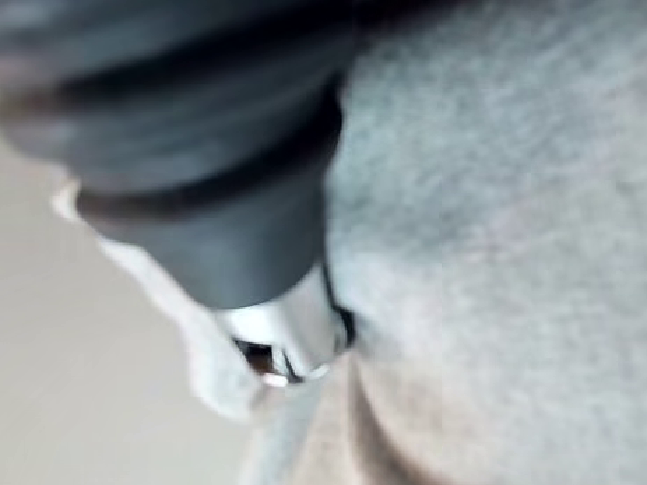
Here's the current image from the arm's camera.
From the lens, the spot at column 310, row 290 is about 94 mm away.
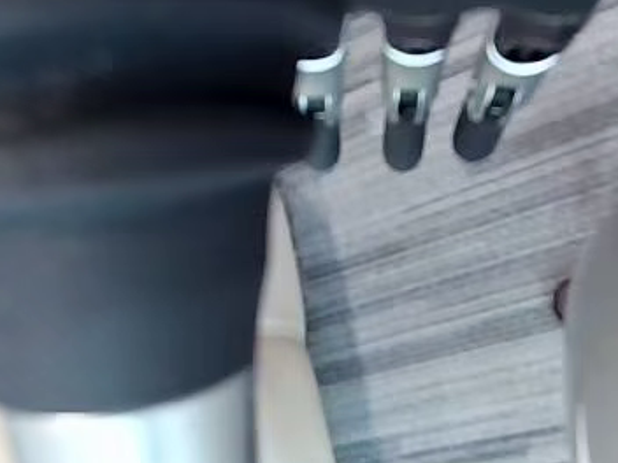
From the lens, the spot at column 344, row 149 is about 721 mm away.
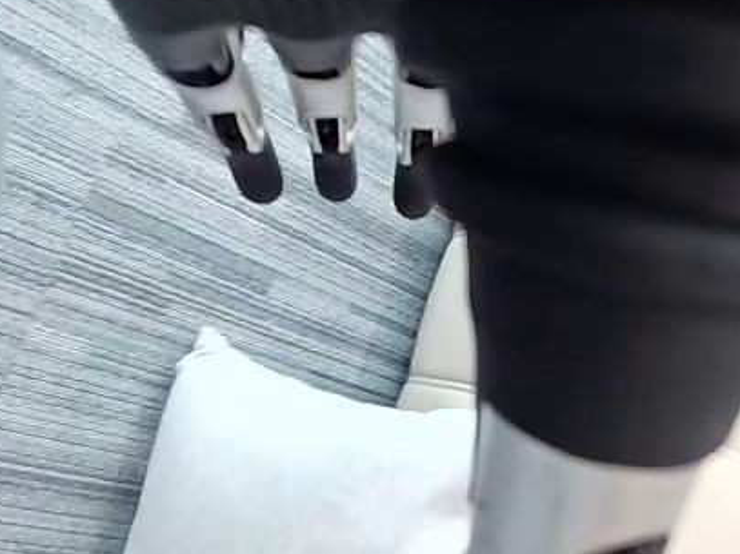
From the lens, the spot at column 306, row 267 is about 679 mm away.
